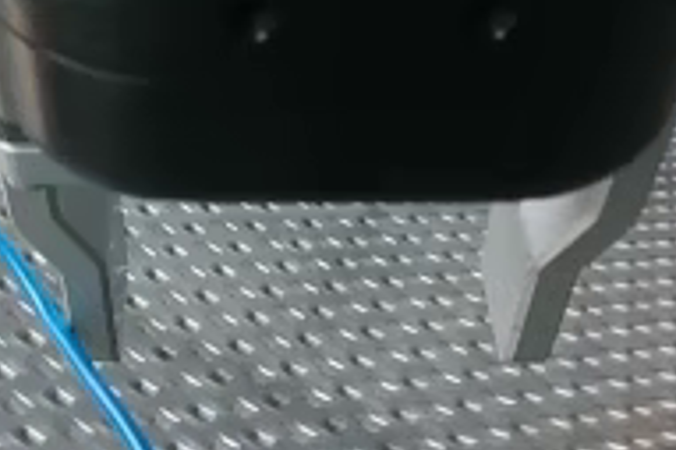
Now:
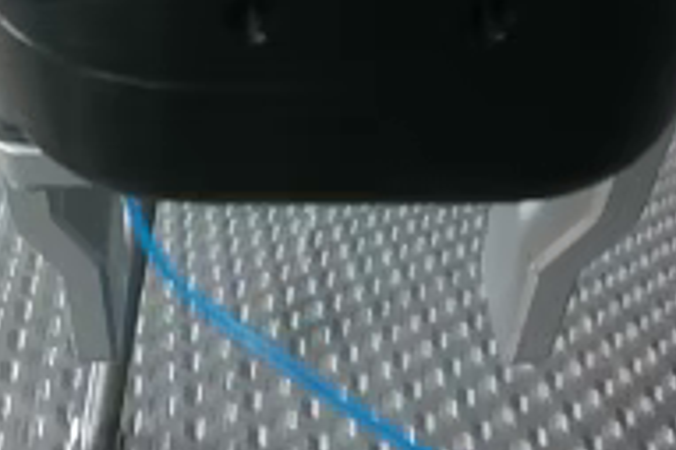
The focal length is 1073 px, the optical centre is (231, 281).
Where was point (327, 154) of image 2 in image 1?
on the gripper
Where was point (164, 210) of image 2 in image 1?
hidden
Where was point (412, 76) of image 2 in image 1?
on the gripper
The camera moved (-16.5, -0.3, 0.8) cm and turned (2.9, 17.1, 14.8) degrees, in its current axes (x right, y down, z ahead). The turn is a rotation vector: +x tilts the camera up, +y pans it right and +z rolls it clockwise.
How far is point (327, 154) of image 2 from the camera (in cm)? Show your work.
In image 1: it moves with the camera, so can't triangulate
Depth ≈ 8.8 cm
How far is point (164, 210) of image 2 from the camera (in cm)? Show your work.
In image 1: hidden, so can't triangulate
Depth ≈ 48.4 cm
